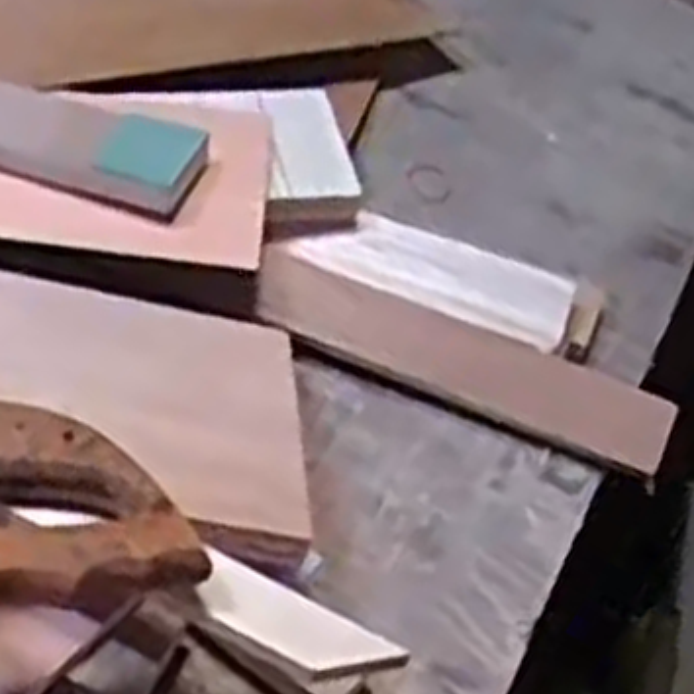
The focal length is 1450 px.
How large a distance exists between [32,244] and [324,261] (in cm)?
17.0

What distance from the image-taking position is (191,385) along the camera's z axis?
70.9cm

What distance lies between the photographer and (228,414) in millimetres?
703

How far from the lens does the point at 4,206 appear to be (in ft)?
2.470

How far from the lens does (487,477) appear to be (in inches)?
30.57

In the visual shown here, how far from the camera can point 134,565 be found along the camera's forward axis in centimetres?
54.6

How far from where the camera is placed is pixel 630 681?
48.99 inches

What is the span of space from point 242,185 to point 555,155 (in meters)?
0.269

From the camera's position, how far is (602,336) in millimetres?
857

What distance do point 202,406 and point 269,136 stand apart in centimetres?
20.7

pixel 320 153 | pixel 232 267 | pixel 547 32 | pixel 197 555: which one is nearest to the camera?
pixel 197 555

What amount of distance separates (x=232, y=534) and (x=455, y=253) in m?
0.268

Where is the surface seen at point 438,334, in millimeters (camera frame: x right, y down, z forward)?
(49, -7, 808)

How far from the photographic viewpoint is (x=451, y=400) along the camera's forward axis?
2.611ft

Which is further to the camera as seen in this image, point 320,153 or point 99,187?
point 320,153

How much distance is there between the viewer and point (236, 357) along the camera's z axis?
748 mm

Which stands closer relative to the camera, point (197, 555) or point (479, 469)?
point (197, 555)

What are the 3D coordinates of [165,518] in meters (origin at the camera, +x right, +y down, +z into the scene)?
(-0.072, 0.067, 0.572)

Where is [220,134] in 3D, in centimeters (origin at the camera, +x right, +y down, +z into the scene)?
(-7.2, -12.1, 82.2)

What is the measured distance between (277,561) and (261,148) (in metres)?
0.276

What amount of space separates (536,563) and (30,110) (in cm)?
36.6

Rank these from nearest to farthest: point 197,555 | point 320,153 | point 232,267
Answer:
point 197,555 → point 232,267 → point 320,153

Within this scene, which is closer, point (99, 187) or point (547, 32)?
point (99, 187)
